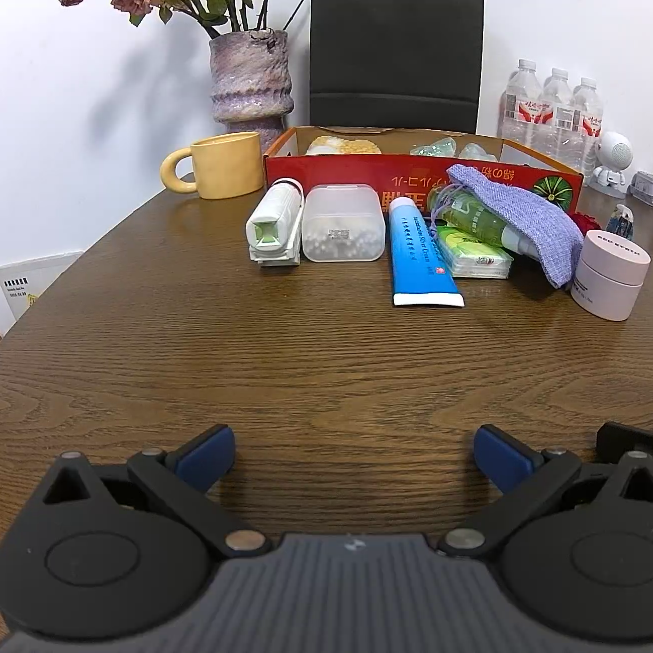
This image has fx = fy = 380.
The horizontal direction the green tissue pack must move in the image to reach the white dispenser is left.
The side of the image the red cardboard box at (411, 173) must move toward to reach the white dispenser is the left.
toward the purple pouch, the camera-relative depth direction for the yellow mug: closer
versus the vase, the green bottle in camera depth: closer
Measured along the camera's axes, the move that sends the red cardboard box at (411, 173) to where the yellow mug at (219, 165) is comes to 218 mm to the left, 60 mm up and 85 mm forward.
